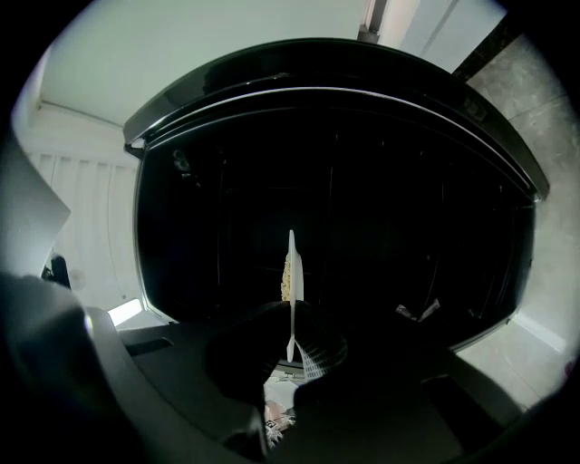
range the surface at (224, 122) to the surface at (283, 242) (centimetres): 35.6
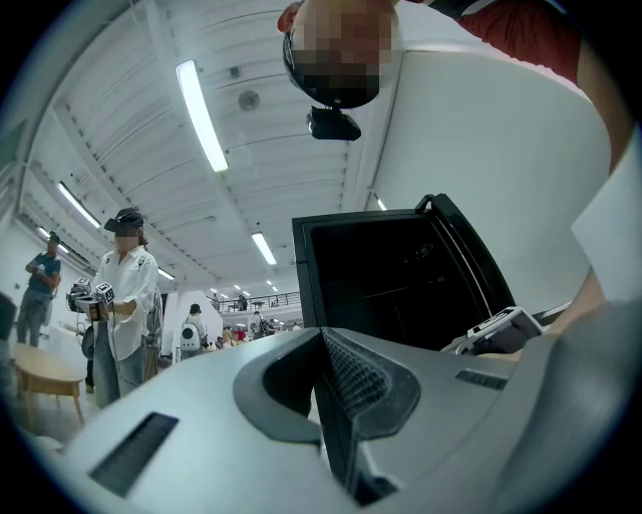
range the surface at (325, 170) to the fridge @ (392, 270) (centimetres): 230.6
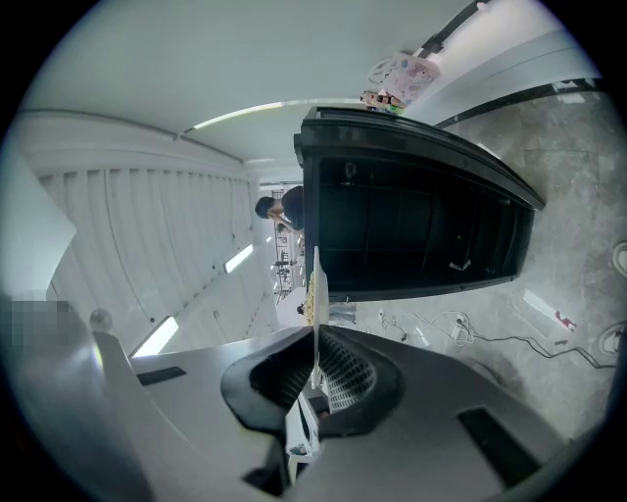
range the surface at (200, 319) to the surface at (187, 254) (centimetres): 112.5
